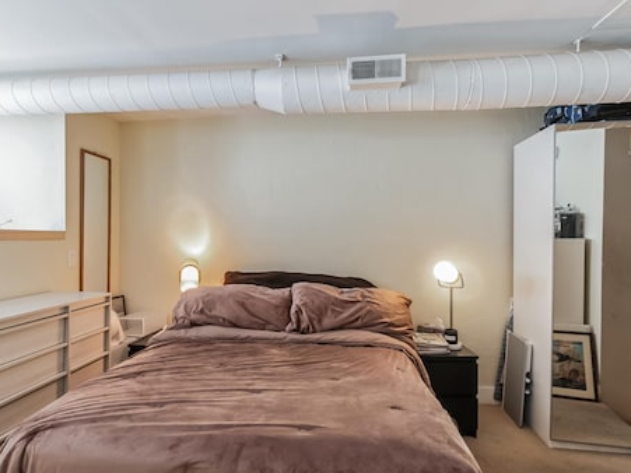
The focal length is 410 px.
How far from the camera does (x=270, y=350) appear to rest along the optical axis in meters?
2.40

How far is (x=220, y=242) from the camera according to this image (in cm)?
349

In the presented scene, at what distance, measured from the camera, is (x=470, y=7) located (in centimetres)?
198

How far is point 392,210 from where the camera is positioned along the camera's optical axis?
3.40 m

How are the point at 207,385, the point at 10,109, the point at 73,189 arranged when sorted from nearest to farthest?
the point at 207,385 < the point at 10,109 < the point at 73,189

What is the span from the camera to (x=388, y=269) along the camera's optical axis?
11.1ft

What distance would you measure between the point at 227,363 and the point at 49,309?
111 cm

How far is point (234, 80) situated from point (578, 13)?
1.82m

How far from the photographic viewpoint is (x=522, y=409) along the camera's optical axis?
115 inches

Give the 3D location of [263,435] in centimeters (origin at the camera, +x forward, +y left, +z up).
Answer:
(138, 18, -69)

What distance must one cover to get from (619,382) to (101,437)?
9.80 feet

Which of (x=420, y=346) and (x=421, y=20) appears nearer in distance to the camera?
(x=421, y=20)

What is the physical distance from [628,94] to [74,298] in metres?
3.46

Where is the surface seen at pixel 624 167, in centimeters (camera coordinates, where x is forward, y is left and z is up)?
(264, -194, 43)

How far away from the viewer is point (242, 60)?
8.29 feet

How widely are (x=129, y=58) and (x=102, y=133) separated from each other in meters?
1.14

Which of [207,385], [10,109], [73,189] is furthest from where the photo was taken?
[73,189]

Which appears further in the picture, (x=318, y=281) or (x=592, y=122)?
(x=318, y=281)

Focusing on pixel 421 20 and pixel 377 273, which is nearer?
pixel 421 20

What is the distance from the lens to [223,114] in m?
3.47

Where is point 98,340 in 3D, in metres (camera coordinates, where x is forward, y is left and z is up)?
(2.83, 1.55, -0.75)

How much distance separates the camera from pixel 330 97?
239 centimetres

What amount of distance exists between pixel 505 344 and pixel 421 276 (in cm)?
86
